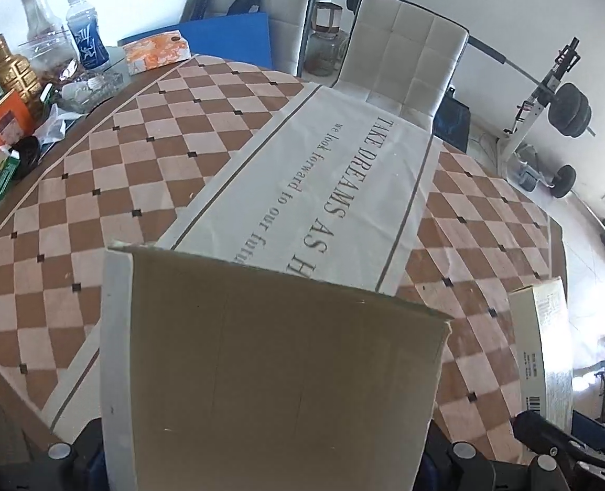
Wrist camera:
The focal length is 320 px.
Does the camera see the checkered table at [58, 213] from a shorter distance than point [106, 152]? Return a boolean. true
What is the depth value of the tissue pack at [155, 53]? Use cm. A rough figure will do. Looks like 53 cm.
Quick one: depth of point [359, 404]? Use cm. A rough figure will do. 8 cm or so.
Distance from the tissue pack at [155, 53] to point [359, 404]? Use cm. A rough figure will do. Straight line: 70 cm.
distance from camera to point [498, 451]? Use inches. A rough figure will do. I'd say 11 in.
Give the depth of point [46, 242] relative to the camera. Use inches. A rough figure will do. Depth: 13 in.
